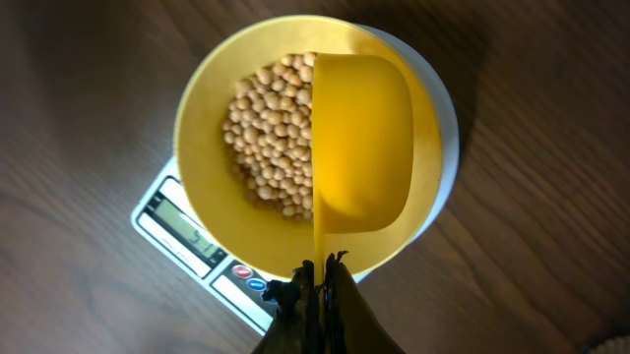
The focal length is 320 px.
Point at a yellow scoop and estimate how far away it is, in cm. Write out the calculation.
Location: (361, 101)
Endpoints: (362, 55), (362, 231)
Size in pixels = 231 - 55 = 176 px
Physical size: about 5.7 cm
Distance from the camera = focal length * physical size / size in pixels = 320 * 5.7 / 176 = 10.4 cm
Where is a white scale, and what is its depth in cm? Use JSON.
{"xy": [164, 220], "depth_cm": 23.1}
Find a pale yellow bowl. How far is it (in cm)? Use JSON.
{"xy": [268, 240], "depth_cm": 17.1}
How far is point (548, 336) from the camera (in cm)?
24.2
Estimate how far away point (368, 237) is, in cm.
16.0
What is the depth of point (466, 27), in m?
0.192
